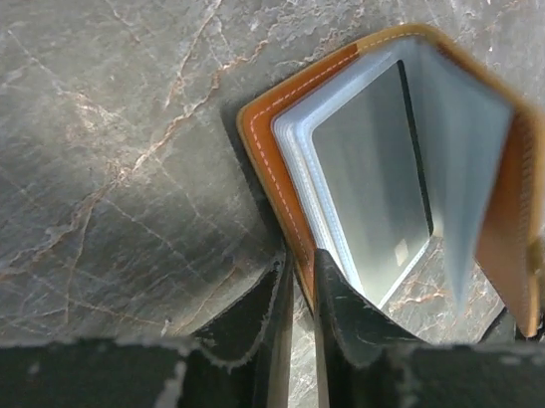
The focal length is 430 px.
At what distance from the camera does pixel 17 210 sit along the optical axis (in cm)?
10.2

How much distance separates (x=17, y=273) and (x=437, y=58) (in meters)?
0.144

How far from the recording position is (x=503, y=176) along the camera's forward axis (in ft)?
0.469

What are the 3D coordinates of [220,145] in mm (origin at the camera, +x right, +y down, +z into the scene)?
(-15, -17, 130)

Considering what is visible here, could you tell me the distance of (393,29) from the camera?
15.5 cm

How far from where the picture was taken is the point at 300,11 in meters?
0.137

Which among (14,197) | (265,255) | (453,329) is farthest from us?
(453,329)

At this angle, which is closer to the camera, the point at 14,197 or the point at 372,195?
the point at 14,197

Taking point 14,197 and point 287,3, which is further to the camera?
point 287,3

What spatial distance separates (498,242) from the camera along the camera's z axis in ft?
0.532

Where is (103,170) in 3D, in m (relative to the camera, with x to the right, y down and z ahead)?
(-0.042, -0.008, 0.111)

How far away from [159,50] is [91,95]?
2.1 cm

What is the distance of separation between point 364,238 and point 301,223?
28 millimetres

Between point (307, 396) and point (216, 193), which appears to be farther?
point (307, 396)

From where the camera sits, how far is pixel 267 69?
0.134 metres

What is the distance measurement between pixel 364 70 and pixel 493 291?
22.1 cm

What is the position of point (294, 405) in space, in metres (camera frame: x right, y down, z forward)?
(0.009, 0.084, 0.178)

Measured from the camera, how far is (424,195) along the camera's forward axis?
17.6 cm

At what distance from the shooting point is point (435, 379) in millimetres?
31

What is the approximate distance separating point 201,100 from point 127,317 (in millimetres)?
65

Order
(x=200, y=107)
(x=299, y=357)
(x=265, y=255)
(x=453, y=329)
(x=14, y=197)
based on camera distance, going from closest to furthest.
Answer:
(x=14, y=197) → (x=200, y=107) → (x=265, y=255) → (x=299, y=357) → (x=453, y=329)

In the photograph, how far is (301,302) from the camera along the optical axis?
0.167 metres

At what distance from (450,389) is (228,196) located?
11.0 centimetres
